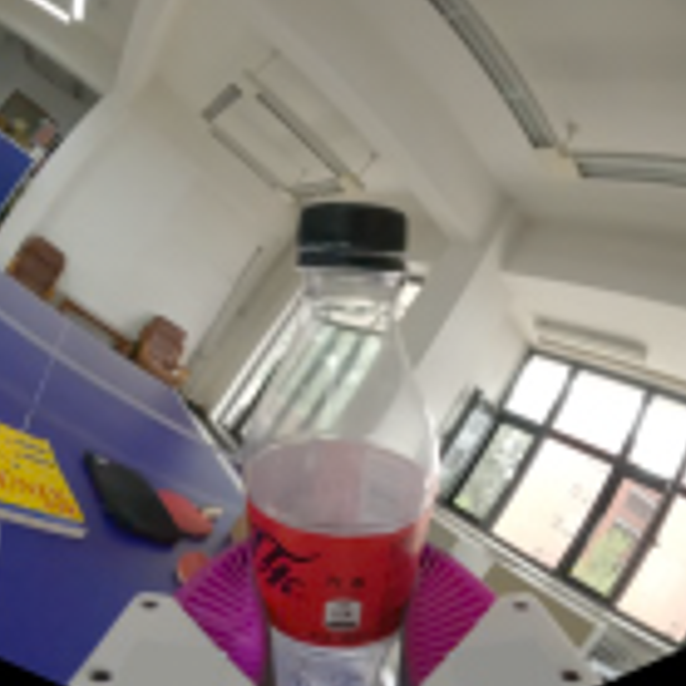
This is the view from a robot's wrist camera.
[request] So how far away from us is the spot at [61, 668] in this picture?
[reply] 0.27 meters
[request] Range to the spot at [106, 96]?
[reply] 4.42 meters
[request] So how far away from us is the spot at [624, 323] in this picture?
[reply] 3.02 meters
[request] Of the spot at [540, 456] and the spot at [436, 120], which lies nearer to the camera?
[reply] the spot at [436, 120]
[request] Determine the distance from the spot at [466, 170] to the spot at [471, 229].
[reply] 0.52 meters
[request] What's the straight distance from the spot at [540, 456] over to the spot at [624, 323]?
[reply] 1.59 meters
[request] From this vantage point, how far off is the spot at [466, 170]?
[reply] 3.39 meters
[request] how far the spot at [436, 120] from the spot at [61, 668]
[reply] 3.70 meters
